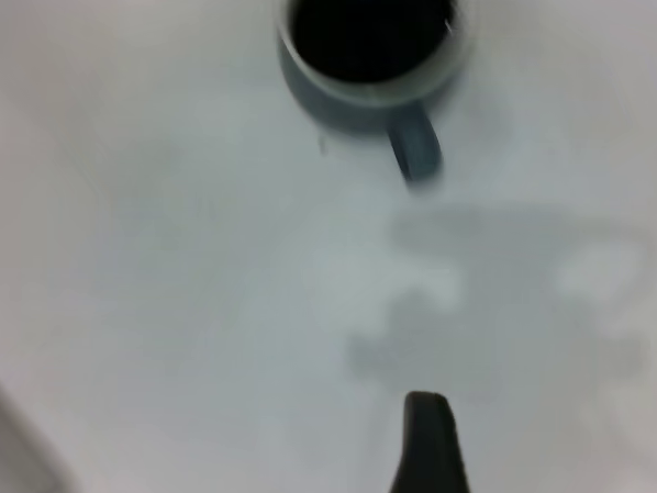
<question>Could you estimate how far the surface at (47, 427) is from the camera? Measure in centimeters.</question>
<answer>~40.1 cm</answer>
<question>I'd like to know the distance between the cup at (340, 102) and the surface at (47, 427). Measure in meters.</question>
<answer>~0.263 m</answer>
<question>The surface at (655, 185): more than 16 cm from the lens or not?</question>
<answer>yes</answer>
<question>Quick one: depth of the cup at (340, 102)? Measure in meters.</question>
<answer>~0.308 m</answer>
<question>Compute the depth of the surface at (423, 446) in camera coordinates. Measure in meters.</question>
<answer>~0.103 m</answer>
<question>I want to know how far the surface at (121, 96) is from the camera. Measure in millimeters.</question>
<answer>~398 mm</answer>
